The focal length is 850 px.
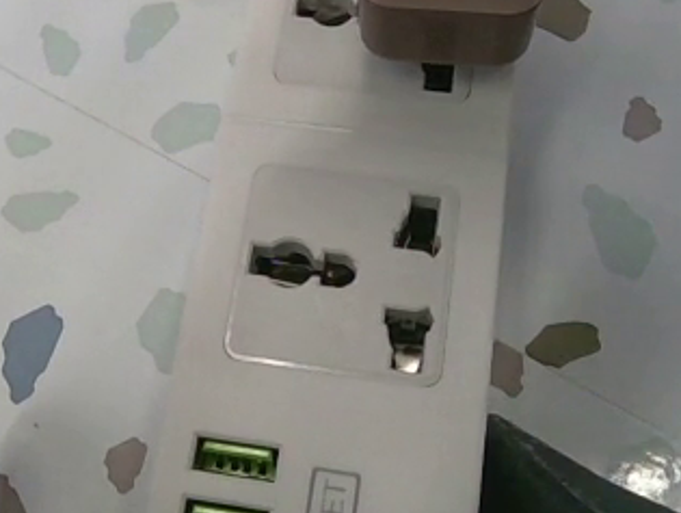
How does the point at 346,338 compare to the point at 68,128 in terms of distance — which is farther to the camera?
the point at 68,128

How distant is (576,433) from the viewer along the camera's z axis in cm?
15.6

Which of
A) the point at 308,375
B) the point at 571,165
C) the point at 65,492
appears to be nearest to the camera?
the point at 308,375

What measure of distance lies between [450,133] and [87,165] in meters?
0.080

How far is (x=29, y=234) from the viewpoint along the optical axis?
0.559 ft

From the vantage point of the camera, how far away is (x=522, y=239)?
0.170 meters

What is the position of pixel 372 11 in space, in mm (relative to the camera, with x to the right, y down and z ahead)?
(5, -37, 130)

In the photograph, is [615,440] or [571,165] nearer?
[615,440]

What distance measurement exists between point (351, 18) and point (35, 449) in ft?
0.323

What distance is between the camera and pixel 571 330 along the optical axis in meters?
0.163

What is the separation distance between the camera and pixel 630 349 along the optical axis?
6.38 inches

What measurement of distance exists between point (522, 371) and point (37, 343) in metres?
0.094

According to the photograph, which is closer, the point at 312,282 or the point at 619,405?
the point at 312,282

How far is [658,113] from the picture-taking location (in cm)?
18.0

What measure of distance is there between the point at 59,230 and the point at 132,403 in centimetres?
4.0

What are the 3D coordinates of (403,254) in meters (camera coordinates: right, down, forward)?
(0.010, 0.000, 0.134)

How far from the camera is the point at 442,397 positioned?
0.127 meters

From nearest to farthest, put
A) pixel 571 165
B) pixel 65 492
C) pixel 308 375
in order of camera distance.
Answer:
pixel 308 375
pixel 65 492
pixel 571 165

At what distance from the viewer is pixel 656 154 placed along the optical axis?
17.7 centimetres

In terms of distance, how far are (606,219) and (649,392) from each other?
35 millimetres

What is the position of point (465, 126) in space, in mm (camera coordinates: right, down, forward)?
(20, -21, 142)

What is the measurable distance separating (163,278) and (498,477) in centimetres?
7.6

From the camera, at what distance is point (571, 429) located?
157 mm
